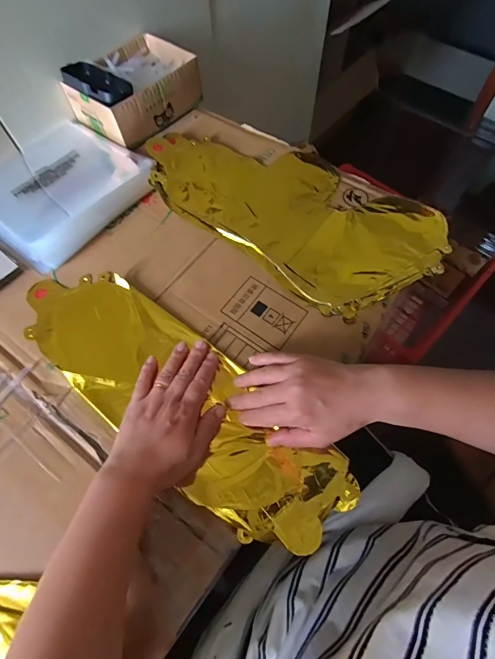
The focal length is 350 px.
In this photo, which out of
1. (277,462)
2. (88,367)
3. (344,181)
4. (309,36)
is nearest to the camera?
(277,462)

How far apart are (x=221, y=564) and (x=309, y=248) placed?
382 mm

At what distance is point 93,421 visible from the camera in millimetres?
380

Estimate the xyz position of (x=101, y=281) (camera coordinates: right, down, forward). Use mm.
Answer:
(-194, -64, 460)

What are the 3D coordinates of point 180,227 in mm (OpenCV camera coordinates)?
(-96, -146, 494)

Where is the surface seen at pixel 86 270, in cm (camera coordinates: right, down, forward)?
(-22.0, -8.1, 47.3)

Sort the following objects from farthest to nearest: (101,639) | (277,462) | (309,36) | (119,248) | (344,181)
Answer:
(309,36) > (344,181) > (119,248) > (277,462) > (101,639)

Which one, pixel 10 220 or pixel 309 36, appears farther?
pixel 309 36

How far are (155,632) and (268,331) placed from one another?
31.1 cm

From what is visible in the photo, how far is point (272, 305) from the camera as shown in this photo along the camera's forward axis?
44.2 centimetres

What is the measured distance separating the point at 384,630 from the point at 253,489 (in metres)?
0.15

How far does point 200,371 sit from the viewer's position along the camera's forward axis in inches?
15.15

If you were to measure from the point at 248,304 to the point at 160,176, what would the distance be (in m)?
0.25

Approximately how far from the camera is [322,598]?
363 mm

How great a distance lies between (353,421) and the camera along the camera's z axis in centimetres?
32.9

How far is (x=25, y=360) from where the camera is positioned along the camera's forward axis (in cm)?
41.6

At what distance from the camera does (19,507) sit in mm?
343

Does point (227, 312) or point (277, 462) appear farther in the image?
point (227, 312)

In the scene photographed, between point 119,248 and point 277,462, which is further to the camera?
point 119,248

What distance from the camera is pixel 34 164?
606 millimetres

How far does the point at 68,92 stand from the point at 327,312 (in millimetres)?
538

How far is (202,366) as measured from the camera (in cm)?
38.9

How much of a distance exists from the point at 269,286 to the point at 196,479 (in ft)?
0.81
